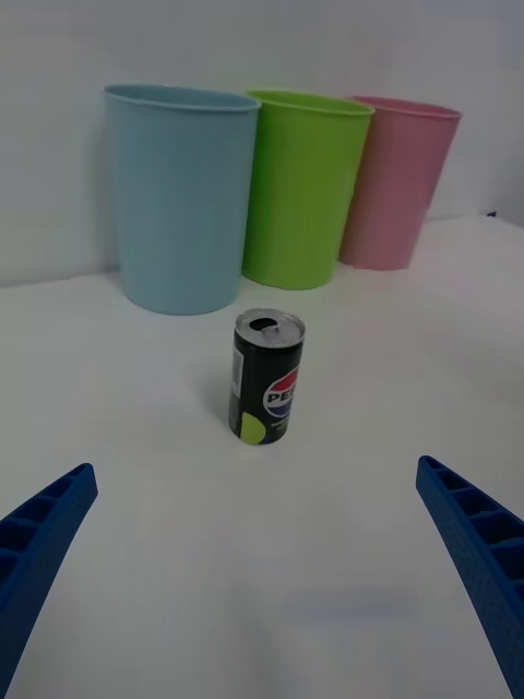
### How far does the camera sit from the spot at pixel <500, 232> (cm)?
90.3 centimeters

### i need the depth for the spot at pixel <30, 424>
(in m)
0.351 meters

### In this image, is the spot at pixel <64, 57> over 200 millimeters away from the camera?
yes

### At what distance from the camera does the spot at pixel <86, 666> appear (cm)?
21.9 centimeters

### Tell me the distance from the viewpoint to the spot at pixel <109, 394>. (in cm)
38.9 centimeters

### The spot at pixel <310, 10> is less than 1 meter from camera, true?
yes

